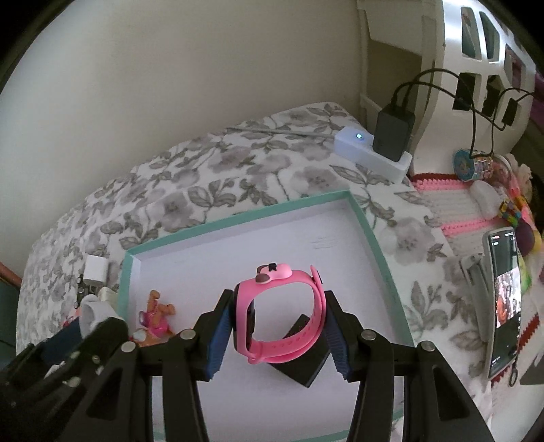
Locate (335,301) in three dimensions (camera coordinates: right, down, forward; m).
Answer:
(0.031, 0.032, 0.102)

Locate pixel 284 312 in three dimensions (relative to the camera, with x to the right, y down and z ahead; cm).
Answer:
(0.8, 6.9, 19.0)

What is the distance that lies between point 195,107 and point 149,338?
1.437ft

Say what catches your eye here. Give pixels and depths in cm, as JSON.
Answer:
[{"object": "pink watch", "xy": [282, 316], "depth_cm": 18.8}]

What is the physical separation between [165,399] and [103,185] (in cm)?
58.1

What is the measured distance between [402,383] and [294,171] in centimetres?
28.8

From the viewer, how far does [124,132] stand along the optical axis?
1.145ft

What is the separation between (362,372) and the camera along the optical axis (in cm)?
6.2

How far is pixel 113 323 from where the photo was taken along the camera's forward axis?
0.316 ft

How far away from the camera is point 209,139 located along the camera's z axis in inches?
14.67

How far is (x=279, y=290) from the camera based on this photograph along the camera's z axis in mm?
201

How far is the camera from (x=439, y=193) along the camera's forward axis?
0.240 meters

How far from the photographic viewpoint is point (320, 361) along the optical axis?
0.137 metres

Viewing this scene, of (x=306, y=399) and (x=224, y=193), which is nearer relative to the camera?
(x=306, y=399)

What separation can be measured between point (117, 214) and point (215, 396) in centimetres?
36.0

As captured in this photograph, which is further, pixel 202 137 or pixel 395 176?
pixel 202 137

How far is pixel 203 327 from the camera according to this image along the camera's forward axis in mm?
83
